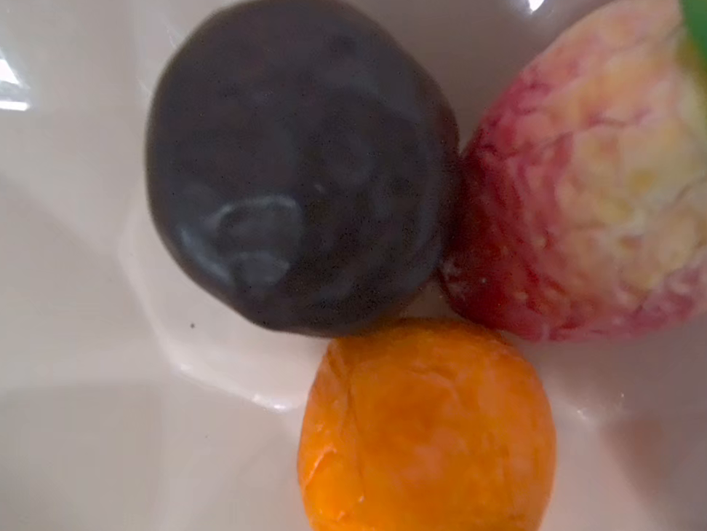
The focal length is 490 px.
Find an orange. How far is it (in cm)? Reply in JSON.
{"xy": [425, 449], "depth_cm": 9.6}
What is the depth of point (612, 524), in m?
0.12
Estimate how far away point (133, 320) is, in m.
0.13
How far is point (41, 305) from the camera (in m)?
0.12
